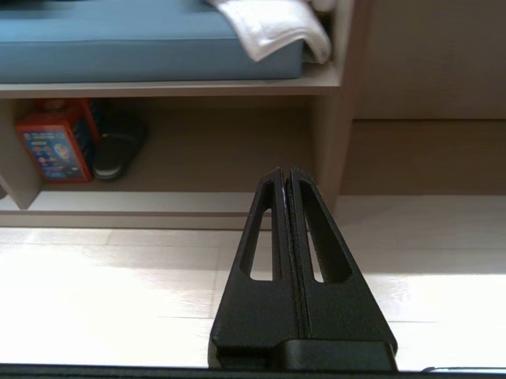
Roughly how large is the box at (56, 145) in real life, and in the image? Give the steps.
Physical size ≈ 20.4 cm
Endpoints: (47, 109), (67, 182)
Apparent size = √((67 − 47)² + (182 − 109)²) = 76 px
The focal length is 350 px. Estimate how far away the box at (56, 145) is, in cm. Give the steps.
Depth = focal length × physical size / apparent size = 350 × 20.4 / 76 = 93.9 cm
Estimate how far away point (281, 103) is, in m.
1.207
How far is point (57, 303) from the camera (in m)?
0.818
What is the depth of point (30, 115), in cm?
90.0
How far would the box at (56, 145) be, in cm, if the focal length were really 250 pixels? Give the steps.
Depth = focal length × physical size / apparent size = 250 × 20.4 / 76 = 67.1 cm
